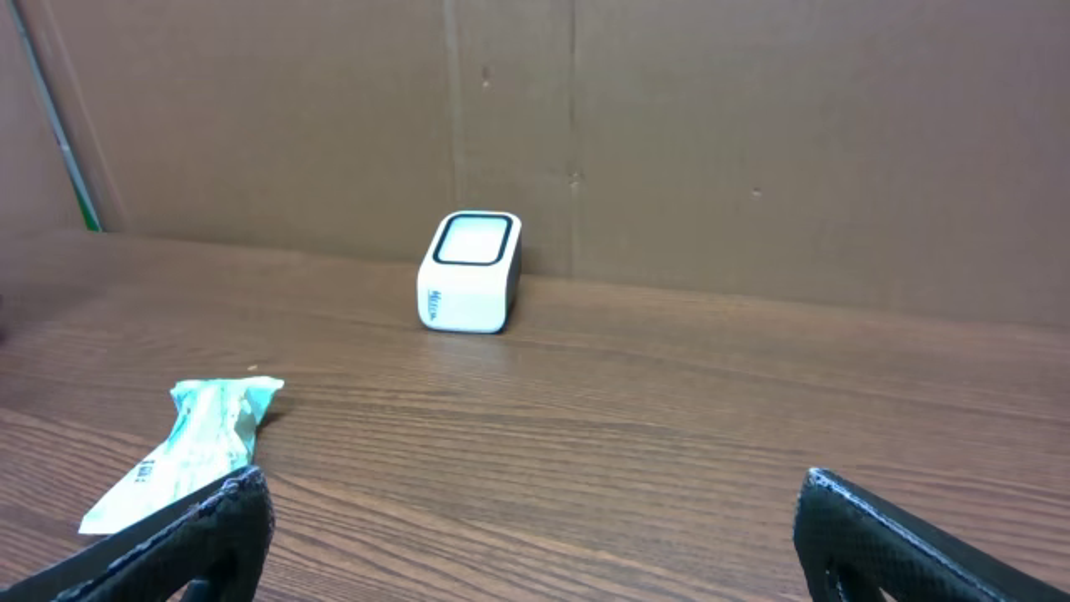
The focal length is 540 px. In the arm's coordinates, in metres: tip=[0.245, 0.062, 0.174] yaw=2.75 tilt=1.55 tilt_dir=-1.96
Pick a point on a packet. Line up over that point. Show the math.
Packet: at (206, 448)
Where the gripper would land: below the picture
Gap right in the picture: about -0.213 m
Gap up in the picture: about 0.198 m
Picture right, in the arm's axes = (cos(yaw), sin(yaw)) = (cos(2.75), sin(2.75)) = (-0.924, 0.382)
Picture up, in the arm's axes = (-sin(yaw), cos(yaw)) = (-0.382, -0.924)
Move = gap right * picture right + gap up * picture up = -0.213 * (-0.924, 0.382) + 0.198 * (-0.382, -0.924) = (0.121, -0.264) m
Target = tip + move = (0.245, 0.062) + (0.121, -0.264) = (0.366, -0.202) m
Length of the move = sqrt(0.121^2 + (-0.264)^2) = 0.290 m
Lined up before moving (within 0.02 m)? 0.290 >= 0.02, so no
